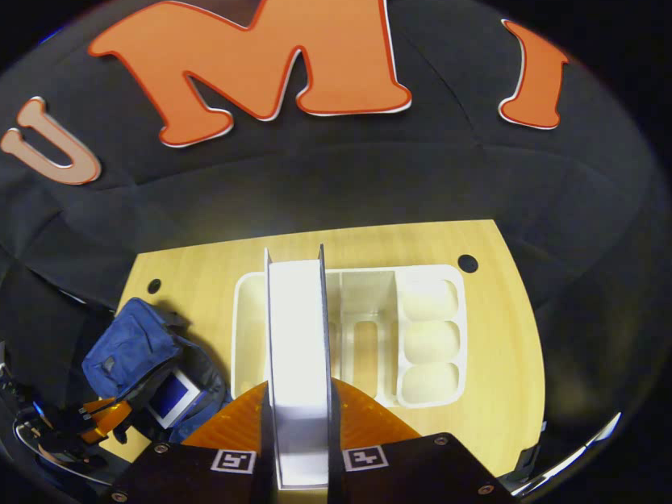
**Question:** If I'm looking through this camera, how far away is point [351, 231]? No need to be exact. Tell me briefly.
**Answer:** It's about 671 millimeters away.

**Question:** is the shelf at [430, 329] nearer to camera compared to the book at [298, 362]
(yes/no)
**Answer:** No

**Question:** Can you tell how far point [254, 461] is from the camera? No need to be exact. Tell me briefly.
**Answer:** Point [254, 461] sits about 52 millimeters away.

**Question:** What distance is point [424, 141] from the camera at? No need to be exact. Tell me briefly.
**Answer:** I'd estimate 368 millimeters.

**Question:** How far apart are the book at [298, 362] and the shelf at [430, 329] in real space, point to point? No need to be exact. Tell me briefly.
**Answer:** Looks like 285 millimeters.

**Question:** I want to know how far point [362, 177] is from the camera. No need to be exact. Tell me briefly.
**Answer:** 459 millimeters, roughly.

